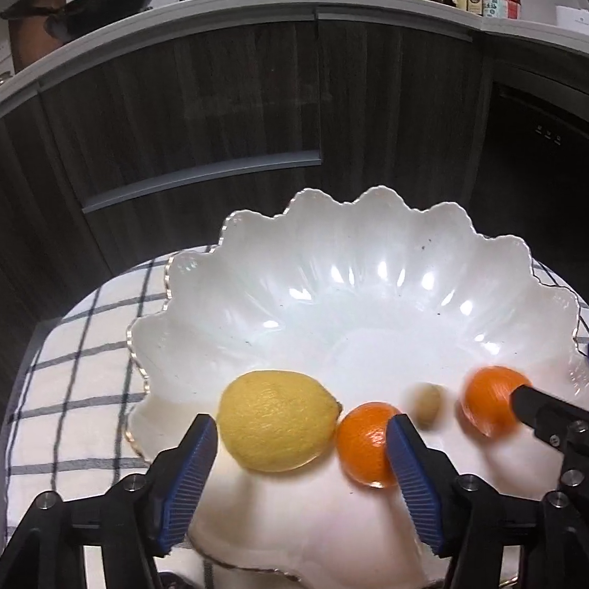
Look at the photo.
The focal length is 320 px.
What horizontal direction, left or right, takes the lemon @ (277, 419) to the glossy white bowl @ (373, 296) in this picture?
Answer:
Right
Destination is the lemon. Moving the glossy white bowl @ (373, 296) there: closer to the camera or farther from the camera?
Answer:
Closer
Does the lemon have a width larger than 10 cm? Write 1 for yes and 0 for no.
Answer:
0
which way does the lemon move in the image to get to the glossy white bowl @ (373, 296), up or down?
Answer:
Up
